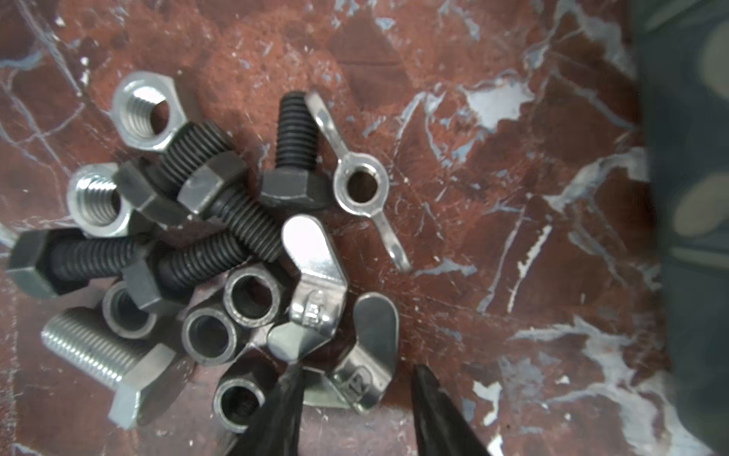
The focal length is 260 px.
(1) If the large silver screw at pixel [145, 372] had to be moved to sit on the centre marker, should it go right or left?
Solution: Right
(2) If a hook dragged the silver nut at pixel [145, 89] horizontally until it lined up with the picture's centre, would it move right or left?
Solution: Right
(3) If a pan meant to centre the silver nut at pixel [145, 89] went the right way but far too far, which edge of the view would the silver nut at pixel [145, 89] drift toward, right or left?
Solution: Right
